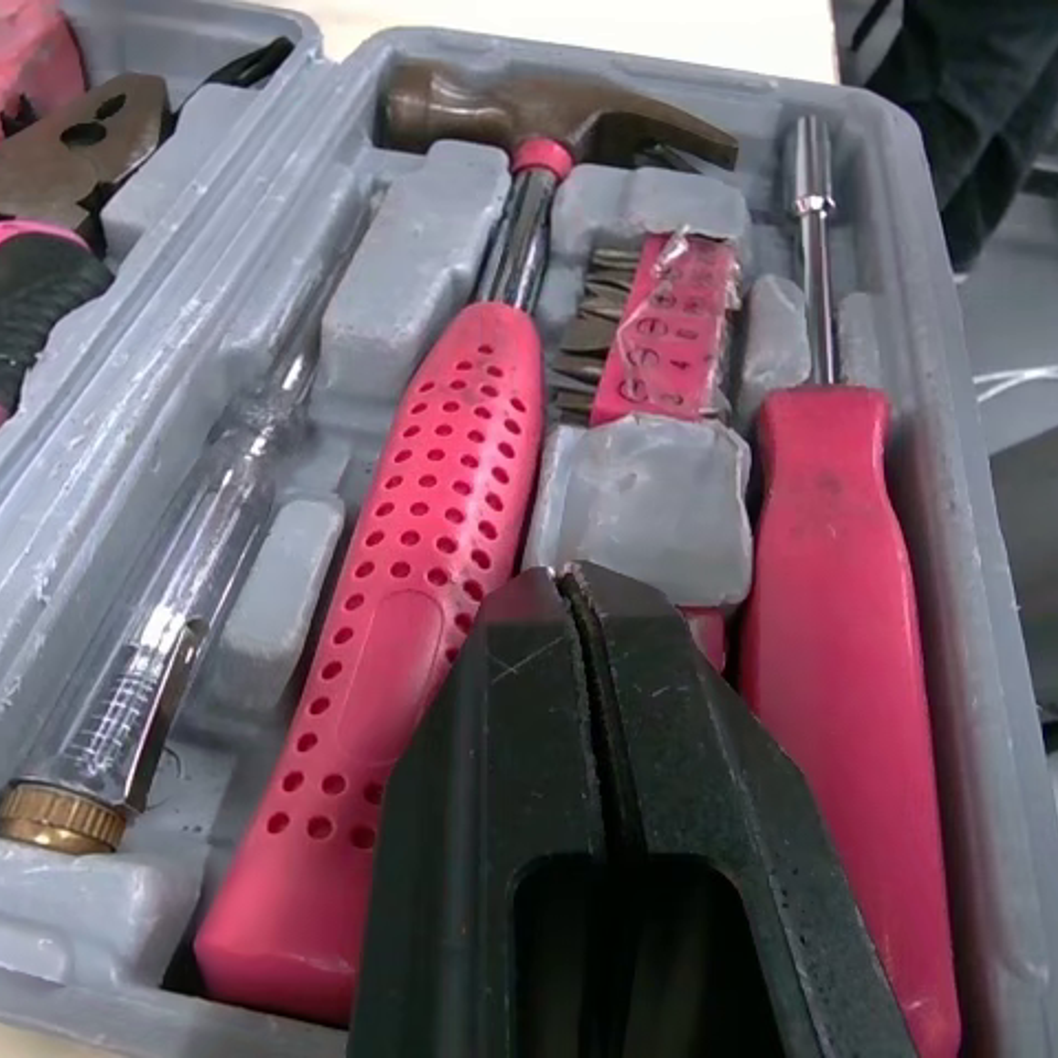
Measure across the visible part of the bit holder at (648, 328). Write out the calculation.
Physical span ≈ 2.6 cm
Opposite edges: (569, 328), (730, 328)
Span in the image = 730 - 569 = 161 px
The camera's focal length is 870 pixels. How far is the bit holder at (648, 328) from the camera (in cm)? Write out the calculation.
Distance = focal length · physical span / span in the image = 870 · 2.6 / 161 = 14.0 cm
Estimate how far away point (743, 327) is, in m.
0.148
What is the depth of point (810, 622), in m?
0.105
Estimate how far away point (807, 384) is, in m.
0.133
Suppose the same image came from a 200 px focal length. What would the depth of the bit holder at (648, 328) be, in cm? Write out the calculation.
Distance = focal length · physical span / span in the image = 200 · 2.6 / 161 = 3.2 cm
